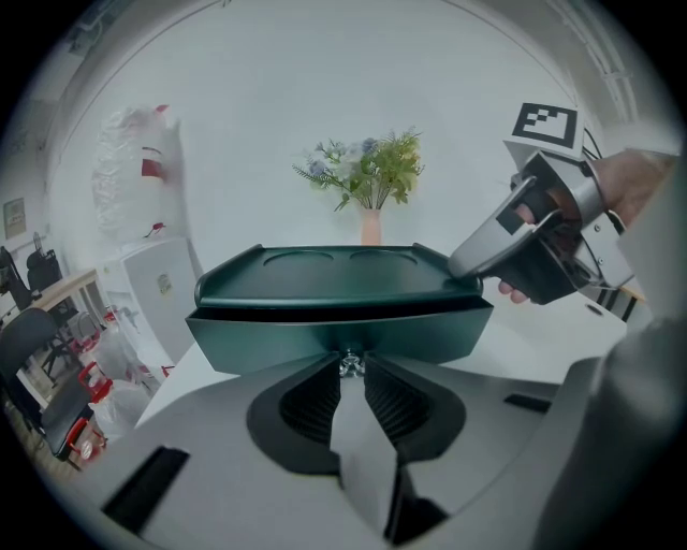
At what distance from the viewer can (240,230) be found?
1.631ft

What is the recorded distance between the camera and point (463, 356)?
0.430 feet

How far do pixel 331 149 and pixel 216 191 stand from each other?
0.420 metres

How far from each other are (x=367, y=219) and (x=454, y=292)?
337 millimetres

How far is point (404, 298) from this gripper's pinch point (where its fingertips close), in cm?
5.3

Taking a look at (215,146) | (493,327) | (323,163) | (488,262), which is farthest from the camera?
(215,146)

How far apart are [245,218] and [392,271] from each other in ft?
1.770

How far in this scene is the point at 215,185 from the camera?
428mm

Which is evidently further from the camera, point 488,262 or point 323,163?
point 323,163

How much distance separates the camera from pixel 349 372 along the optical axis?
10.8 cm

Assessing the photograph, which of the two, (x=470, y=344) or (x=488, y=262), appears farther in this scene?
(x=470, y=344)

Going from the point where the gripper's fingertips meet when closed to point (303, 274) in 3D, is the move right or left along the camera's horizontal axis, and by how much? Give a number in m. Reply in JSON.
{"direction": "left", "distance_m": 0.048}

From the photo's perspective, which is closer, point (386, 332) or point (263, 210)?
point (386, 332)

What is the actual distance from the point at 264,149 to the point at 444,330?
0.621 meters

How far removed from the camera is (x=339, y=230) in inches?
20.54

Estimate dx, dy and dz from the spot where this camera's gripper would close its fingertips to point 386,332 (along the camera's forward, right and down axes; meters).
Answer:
(0.003, 0.022, -0.010)

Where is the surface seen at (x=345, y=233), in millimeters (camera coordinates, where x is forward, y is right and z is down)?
(527, -3, -131)

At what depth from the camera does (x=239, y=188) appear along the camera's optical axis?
444mm

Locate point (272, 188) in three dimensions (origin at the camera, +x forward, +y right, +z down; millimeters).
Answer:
(455, -234, -269)

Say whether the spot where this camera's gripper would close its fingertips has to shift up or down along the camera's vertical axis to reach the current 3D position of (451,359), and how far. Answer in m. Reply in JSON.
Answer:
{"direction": "down", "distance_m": 0.031}

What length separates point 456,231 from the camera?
1.787 ft

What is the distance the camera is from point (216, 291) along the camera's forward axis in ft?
0.356

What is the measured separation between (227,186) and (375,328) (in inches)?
24.68

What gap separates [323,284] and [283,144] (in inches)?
20.37

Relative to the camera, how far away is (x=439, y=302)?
0.125 m

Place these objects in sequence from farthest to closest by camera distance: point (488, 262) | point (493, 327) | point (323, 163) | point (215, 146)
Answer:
point (215, 146)
point (323, 163)
point (493, 327)
point (488, 262)

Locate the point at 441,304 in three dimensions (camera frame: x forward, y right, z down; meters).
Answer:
(0.125, 0.082, 0.027)
